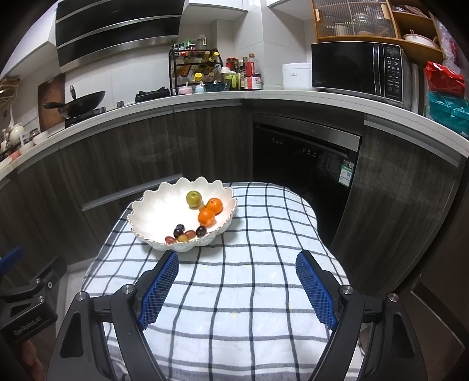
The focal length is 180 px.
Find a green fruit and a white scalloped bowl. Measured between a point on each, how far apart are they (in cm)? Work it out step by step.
Green fruit: at (193, 198), depth ≈ 50.4 cm
White scalloped bowl: at (152, 211), depth ≈ 48.5 cm
Offset in the image plane ≈ 12.7 cm
Depth offset = 50.4 - 48.5 = 1.9 cm
Total distance = √(offset in the image plane² + depth offset²) = √(12.7² + 1.9²) = 12.8 cm
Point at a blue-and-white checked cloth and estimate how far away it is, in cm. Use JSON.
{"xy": [249, 278], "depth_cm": 32.7}
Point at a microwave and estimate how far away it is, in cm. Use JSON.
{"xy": [359, 70], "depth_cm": 42.8}
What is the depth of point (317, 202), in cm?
67.9
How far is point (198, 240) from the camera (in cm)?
34.4
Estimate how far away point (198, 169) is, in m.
0.920
